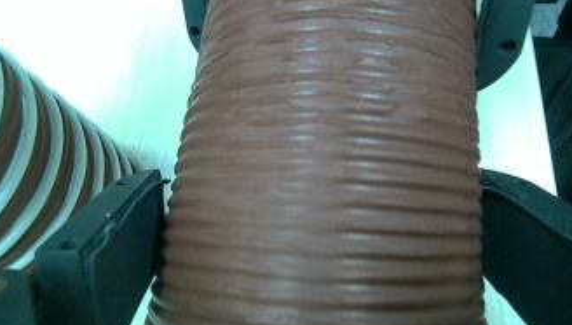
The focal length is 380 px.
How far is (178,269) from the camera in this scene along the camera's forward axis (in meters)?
0.066

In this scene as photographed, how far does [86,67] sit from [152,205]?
0.600 feet

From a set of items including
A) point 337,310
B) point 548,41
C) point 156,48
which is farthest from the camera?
point 548,41

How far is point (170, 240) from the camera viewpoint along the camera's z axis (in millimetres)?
71

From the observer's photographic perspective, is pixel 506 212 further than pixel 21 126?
No

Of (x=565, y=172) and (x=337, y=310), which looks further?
(x=565, y=172)

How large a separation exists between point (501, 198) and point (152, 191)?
73 millimetres

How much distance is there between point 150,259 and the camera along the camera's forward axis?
0.273 ft

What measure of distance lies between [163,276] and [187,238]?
11 mm

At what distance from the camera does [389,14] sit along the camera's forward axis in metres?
0.063

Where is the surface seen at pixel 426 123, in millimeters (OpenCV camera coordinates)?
(23, -6, 62)

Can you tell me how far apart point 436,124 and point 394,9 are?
20mm

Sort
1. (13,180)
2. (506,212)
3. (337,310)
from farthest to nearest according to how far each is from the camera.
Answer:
1. (13,180)
2. (506,212)
3. (337,310)

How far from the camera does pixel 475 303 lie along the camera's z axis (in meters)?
0.063

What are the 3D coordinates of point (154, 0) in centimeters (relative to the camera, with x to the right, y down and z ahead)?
(-8.5, -10.4, 24.1)

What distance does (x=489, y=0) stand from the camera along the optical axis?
0.078 meters

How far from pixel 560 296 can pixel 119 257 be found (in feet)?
0.256

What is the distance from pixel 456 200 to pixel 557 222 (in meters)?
0.019

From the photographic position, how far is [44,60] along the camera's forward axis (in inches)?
9.12

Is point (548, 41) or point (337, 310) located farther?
point (548, 41)

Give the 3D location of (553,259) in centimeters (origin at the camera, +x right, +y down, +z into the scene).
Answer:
(4.6, 1.7, 6.5)

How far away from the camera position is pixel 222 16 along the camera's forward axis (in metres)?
0.074

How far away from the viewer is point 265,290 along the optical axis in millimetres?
55
